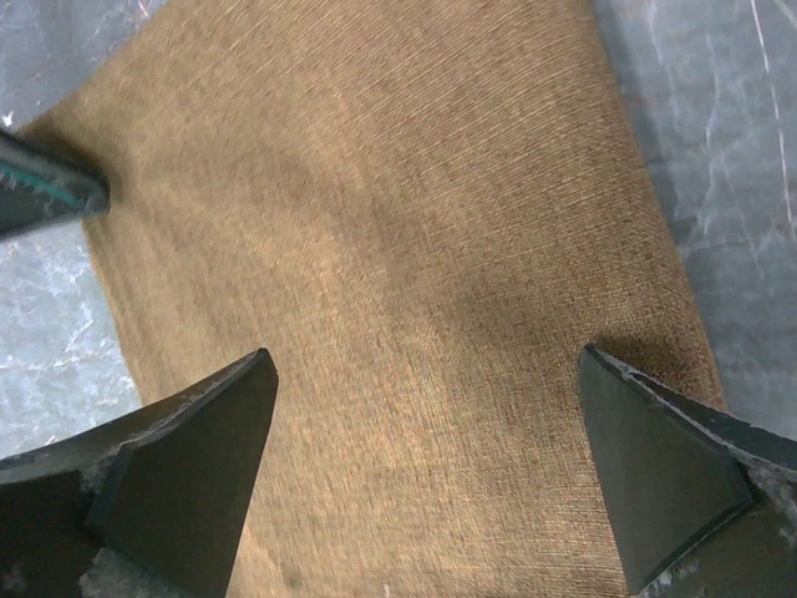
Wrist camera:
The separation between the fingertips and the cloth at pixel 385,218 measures 5.3 centimetres.
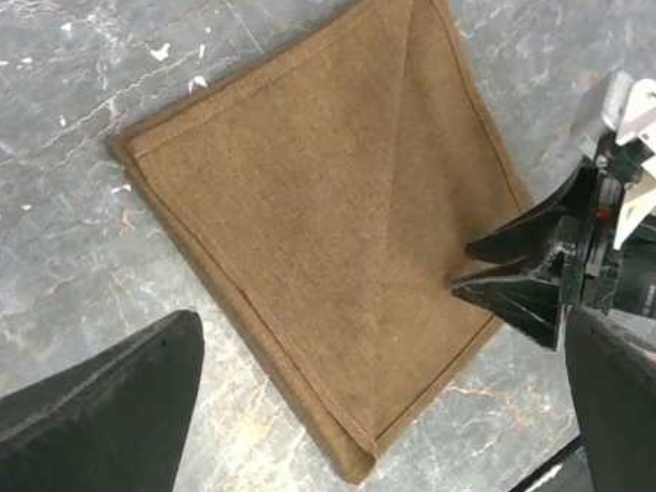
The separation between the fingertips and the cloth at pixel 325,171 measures 24.9 centimetres.
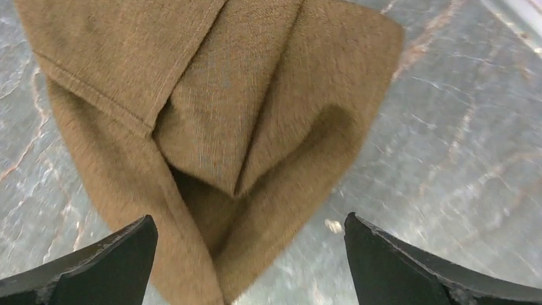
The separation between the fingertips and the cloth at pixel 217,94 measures 9.6 centimetres.
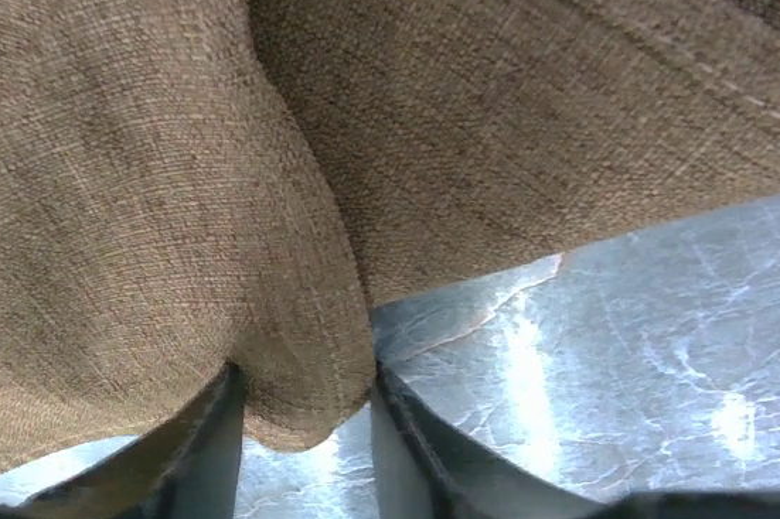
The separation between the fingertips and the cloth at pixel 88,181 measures 6.7 centimetres.
